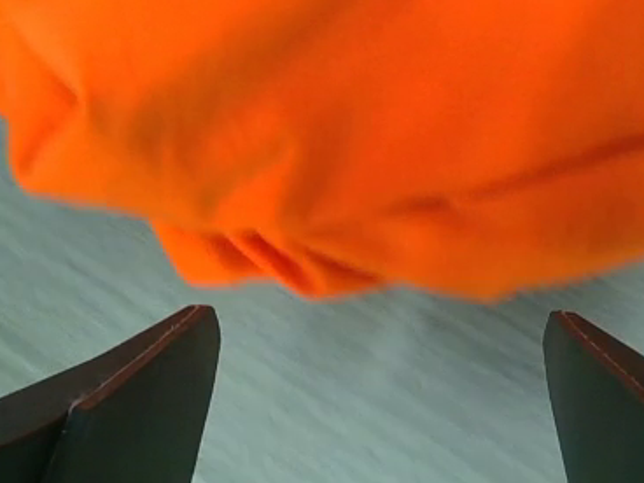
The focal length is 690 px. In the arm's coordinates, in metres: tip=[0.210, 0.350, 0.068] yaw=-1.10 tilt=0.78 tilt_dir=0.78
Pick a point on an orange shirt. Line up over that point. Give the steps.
Orange shirt: pixel (478, 63)
Where the gripper would land: (431, 286)
Gap right in the image ≈ 0.017 m
Gap up in the image ≈ 0.060 m
Image right, in the arm's axes = (cos(yaw), sin(yaw)) = (cos(-1.10), sin(-1.10)) = (0.454, -0.891)
Image up, in the arm's axes = (-sin(yaw), cos(yaw)) = (0.891, 0.454)
Move = gap right × image right + gap up × image up = 0.017 × (0.454, -0.891) + 0.060 × (0.891, 0.454) = (0.061, 0.012) m
Target = tip + move = (0.210, 0.350) + (0.061, 0.012) = (0.271, 0.362) m
Distance to move = √(0.061² + 0.012²) = 0.062 m
Lined up to begin with (within 0.02 m)? 0.062 ≥ 0.02, so no
